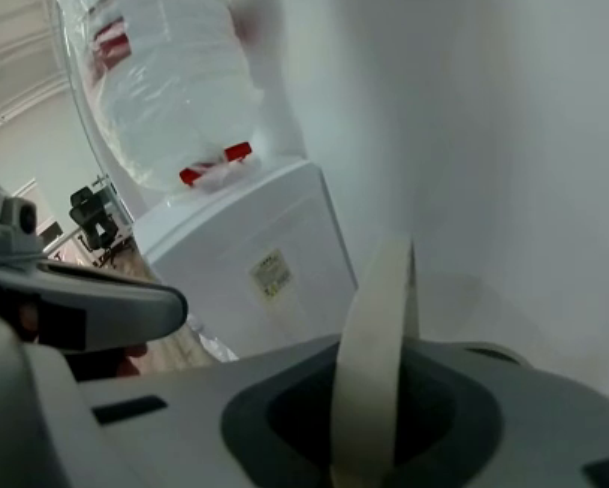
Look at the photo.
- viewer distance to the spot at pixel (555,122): 4 in
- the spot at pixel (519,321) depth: 10 in
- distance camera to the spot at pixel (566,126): 4 in
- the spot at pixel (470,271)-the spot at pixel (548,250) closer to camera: the spot at pixel (548,250)
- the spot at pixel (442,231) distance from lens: 11 in
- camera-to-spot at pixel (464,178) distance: 9 in
